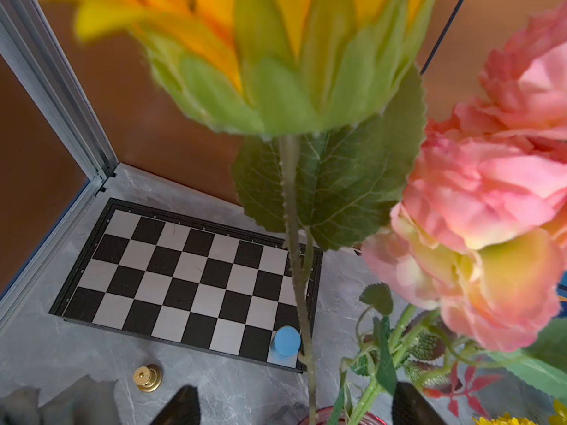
The camera depth at the chessboard at (176, 279) is 40.7 centimeters.
In the left-right direction, the chessboard at (176, 279) is displaced from the claw by 15.9 centimeters left.
